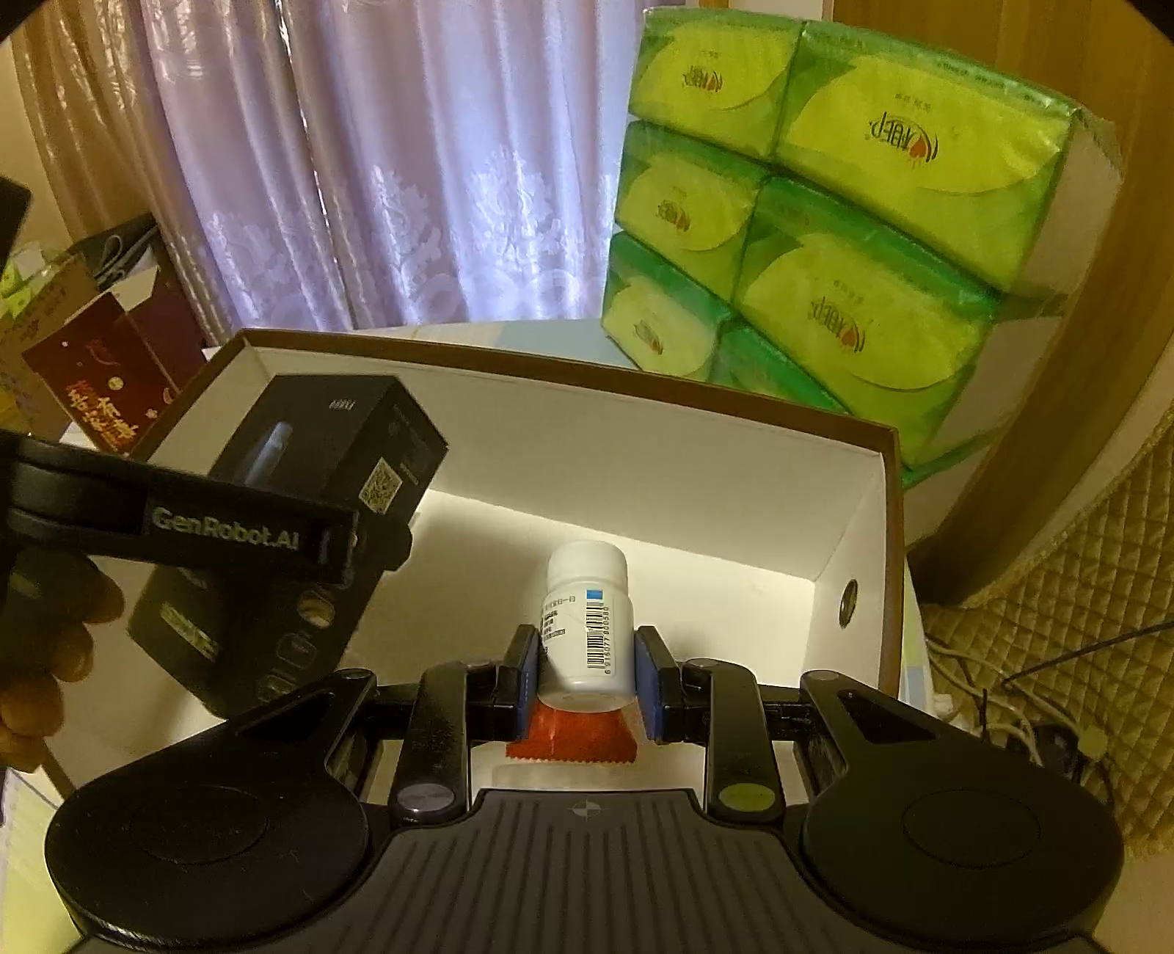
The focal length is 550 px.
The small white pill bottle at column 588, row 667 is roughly 2.3 cm across.
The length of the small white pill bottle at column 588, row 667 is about 4.5 cm.
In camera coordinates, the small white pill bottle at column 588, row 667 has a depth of 12.2 cm.
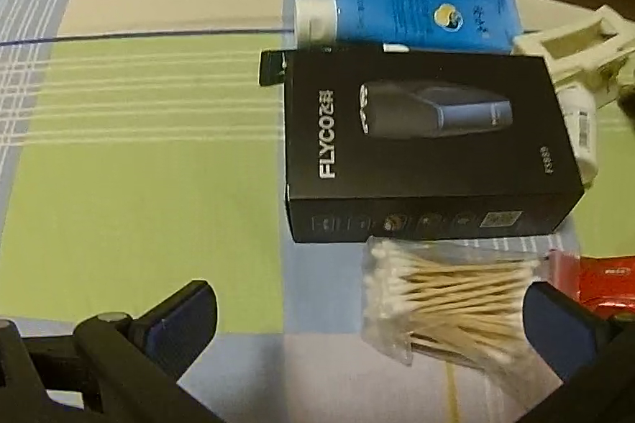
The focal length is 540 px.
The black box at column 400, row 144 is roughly 8.7 cm across.
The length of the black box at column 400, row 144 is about 12.5 cm.
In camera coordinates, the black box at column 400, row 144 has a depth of 22.4 cm.
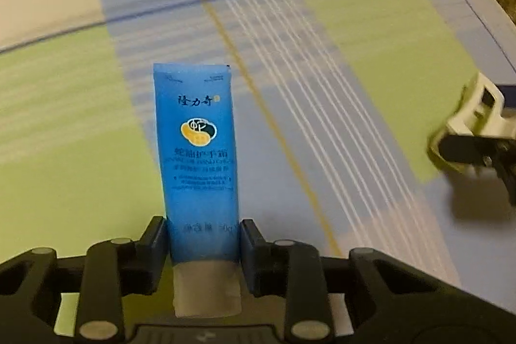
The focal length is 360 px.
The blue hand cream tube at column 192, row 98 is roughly 3.0 cm across.
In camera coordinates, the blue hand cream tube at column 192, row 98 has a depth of 14.2 cm.
